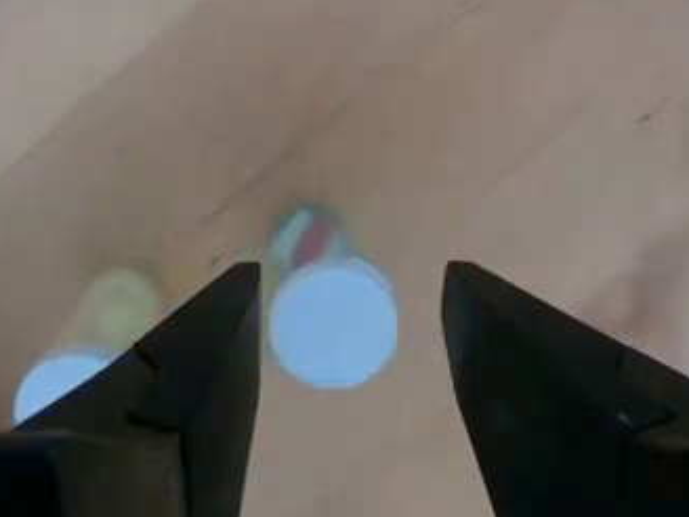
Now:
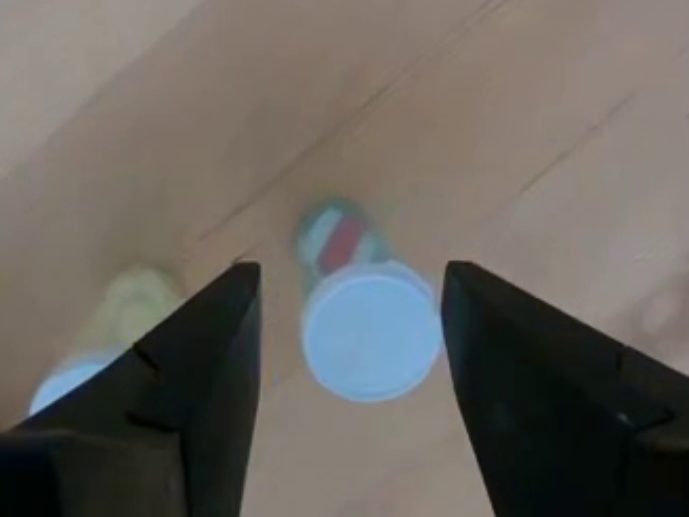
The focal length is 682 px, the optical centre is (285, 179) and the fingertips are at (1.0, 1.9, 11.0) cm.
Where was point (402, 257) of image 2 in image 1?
[365, 254]
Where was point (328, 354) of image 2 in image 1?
[295, 343]
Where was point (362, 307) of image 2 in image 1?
[325, 300]
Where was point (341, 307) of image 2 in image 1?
[307, 300]
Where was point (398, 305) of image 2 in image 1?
[360, 298]
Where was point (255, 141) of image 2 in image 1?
[230, 148]
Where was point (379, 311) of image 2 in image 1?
[341, 303]
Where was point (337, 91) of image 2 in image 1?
[307, 100]
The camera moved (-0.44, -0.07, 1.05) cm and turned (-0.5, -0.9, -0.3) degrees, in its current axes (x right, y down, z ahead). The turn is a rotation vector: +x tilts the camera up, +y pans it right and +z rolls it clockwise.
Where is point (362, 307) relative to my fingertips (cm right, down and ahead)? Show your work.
Match in image 1: (325, 300)
Lens distortion: small
Without the rotation = (325, 300) rotated by (0.5, 0.9, 0.3) degrees = (335, 294)
Parallax in x = 335 − 362 = -27 px
Pixels from centre = 335 − 285 = 50 px
Depth = (focal length × move right − pixels from centre × move ahead) ÷ parallax = (682 × (-0.44) − 50 × 1.05) ÷ (-27) = (-300.08 − 52.5) ÷ (-27) = -352.58 ÷ (-27) = 13.1 cm
Right of the camera = (x − centre x) × depth ÷ focal length = (362 − 285) × 13.1 ÷ 682 = 1.5 cm
Down from the camera = (y − centre y) × depth ÷ focal length = (307 − 179) × 13.1 ÷ 682 = 2.5 cm
From the fingertips = (right, down, depth) − fingertips = (1.5, 2.5, 13.1) − (1.0, 1.9, 11.0) = (0.5, 0.6, 2.1) cm
Between the fingers? no
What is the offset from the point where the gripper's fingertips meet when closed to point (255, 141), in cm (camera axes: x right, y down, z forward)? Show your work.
Match in image 1: (230, 148)
Lens distortion: small
Without the rotation = (230, 148) rotated by (0.5, 0.9, 0.3) degrees = (241, 142)
Parallax in x = 241 − 255 = -14 px
Pixels from centre = 241 − 285 = -44 px
Depth = (focal length × move right − pixels from centre × move ahead) ÷ parallax = (682 × (-0.44) − (-44) × 1.05) ÷ (-14) = (-300.08 − (-46.2)) ÷ (-14) = -253.88 ÷ (-14) = 18.1 cm
Right of the camera = (x − centre x) × depth ÷ focal length = (255 − 285) × 18.1 ÷ 682 = -0.8 cm
Down from the camera = (y − centre y) × depth ÷ focal length = (141 − 179) × 18.1 ÷ 682 = -1.0 cm
From the fingertips = (right, down, depth) − fingertips = (-0.8, -1.0, 18.1) − (1.0, 1.9, 11.0) = (-1.8, -2.9, 7.1) cm
Between the fingers? no
